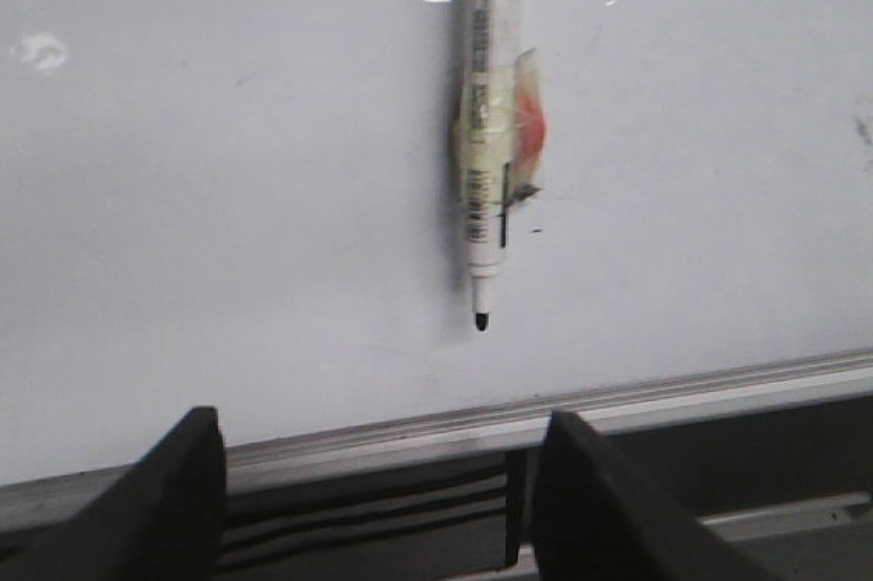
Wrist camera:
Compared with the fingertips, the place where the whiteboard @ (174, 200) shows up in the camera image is higher.
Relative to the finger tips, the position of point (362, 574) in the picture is lower.
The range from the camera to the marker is 9 inches.
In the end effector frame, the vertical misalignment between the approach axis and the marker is 1 inch up.
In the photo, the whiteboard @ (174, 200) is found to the left of the gripper.
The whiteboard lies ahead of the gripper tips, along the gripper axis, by 6 inches.
